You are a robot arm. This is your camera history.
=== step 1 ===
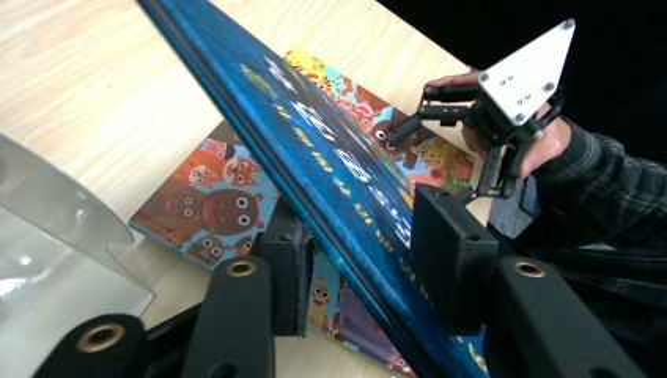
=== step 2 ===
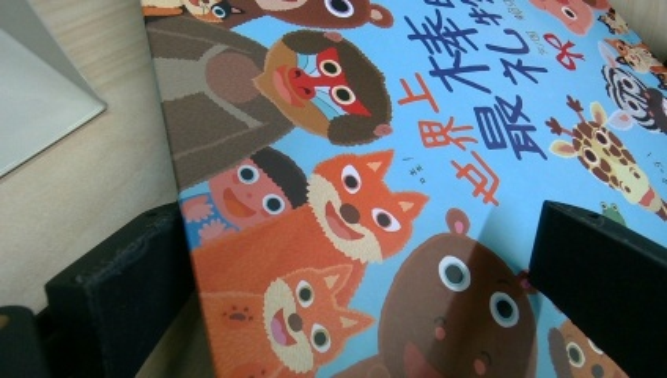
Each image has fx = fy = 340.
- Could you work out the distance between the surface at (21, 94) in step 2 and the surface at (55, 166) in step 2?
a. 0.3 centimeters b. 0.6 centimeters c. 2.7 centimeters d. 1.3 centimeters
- c. 2.7 centimeters
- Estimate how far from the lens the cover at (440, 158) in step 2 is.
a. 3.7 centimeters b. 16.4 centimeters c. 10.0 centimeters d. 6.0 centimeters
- c. 10.0 centimeters
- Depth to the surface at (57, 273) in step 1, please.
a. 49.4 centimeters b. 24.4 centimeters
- b. 24.4 centimeters
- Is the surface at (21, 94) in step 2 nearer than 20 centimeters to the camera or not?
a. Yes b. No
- a. Yes
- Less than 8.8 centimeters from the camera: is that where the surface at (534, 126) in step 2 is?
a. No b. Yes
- a. No
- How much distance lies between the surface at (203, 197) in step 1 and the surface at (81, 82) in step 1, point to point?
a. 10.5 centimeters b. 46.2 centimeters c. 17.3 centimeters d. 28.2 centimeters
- c. 17.3 centimeters
